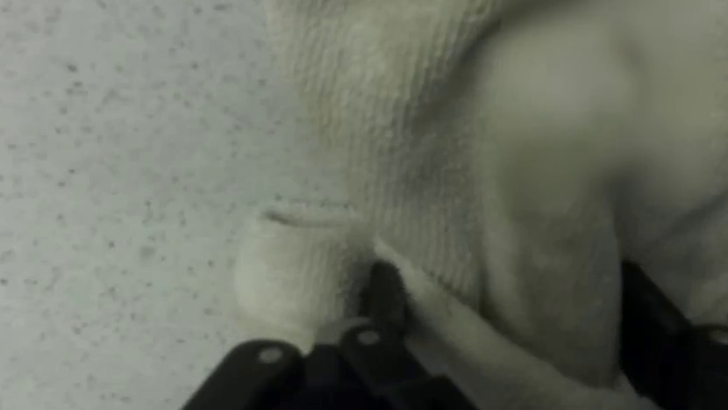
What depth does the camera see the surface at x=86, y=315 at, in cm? The camera is 18.3 centimetres from the surface at x=86, y=315.
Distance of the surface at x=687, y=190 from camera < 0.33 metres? Yes.
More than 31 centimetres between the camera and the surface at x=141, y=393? No.
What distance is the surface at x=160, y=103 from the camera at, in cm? Close to 15.2 centimetres.
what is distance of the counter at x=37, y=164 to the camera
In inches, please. Maybe 6.4 inches.
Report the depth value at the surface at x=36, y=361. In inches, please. Maybe 7.5 inches.
